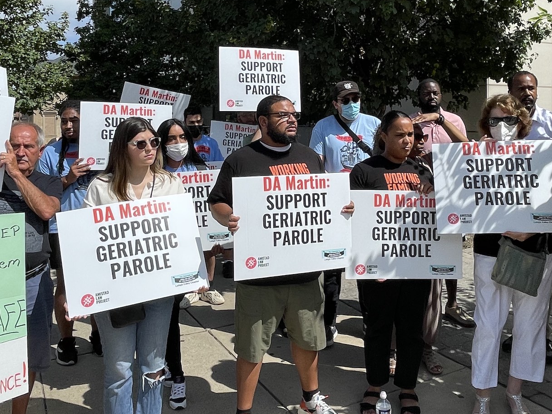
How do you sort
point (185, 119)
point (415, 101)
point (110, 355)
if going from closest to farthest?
point (110, 355) → point (185, 119) → point (415, 101)

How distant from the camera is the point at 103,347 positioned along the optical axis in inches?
133

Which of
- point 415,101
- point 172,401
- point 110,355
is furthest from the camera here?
point 415,101

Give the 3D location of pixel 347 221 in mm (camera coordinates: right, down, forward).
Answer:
(461, 92, 3799)

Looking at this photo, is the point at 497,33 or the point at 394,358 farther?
the point at 497,33

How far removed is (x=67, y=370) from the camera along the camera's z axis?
4892 millimetres

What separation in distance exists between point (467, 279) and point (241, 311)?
188 inches

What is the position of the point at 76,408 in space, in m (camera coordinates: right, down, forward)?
(-1.42, 1.43, 4.22)

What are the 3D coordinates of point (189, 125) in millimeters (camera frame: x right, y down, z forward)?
(-942, -889, 6491)

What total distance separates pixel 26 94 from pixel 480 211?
1315cm

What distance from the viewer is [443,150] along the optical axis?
154 inches

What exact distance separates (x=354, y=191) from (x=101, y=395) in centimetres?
241

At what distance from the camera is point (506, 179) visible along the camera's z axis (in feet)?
12.7

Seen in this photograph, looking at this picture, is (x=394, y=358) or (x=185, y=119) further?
(x=185, y=119)

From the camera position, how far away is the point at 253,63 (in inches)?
245

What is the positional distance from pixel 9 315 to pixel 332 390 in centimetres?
247

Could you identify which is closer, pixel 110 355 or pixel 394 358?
pixel 110 355

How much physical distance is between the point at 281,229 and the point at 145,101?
3.83 metres

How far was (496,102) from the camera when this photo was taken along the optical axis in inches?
163

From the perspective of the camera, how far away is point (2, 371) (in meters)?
2.82

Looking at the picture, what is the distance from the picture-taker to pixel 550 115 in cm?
495

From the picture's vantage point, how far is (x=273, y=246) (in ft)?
11.8

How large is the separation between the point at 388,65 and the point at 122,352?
7673mm
